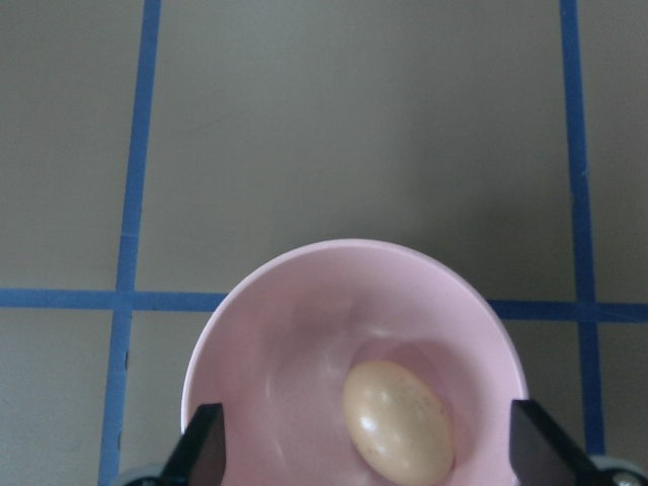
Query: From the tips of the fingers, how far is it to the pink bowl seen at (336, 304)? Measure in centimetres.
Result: 7
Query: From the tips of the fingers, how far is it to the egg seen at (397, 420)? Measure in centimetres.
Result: 5
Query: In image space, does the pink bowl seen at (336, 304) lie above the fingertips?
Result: yes
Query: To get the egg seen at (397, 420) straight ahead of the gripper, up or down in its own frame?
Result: down
